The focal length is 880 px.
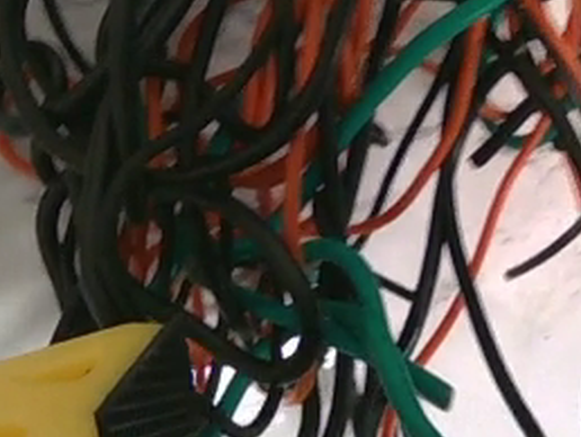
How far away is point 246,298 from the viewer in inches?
4.72

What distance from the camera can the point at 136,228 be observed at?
118 mm

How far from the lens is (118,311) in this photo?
0.379 feet

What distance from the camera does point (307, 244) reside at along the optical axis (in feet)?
0.384

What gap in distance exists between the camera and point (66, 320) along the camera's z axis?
12.9cm

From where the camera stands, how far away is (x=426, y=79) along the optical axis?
15.8 cm

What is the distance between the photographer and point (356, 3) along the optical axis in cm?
11.0

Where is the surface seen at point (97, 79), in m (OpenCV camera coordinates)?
(-0.025, -0.018, 0.116)

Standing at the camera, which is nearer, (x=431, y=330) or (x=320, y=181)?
(x=320, y=181)

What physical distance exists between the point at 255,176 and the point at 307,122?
1.0 cm

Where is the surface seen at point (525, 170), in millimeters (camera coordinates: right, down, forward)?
(48, -10, 176)

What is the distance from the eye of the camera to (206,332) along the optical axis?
11.8cm

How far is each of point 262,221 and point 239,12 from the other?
0.041 metres

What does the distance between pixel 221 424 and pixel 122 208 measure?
0.037 m

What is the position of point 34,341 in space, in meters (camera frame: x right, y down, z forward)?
(-0.037, 0.017, 0.135)

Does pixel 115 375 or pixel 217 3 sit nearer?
pixel 115 375

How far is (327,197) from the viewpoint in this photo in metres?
0.119

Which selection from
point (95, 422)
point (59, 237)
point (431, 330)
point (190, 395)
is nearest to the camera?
point (95, 422)

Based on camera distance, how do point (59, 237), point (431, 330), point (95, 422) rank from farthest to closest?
point (431, 330) → point (59, 237) → point (95, 422)

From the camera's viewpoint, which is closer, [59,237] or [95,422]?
[95,422]

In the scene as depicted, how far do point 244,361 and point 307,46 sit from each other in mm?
42
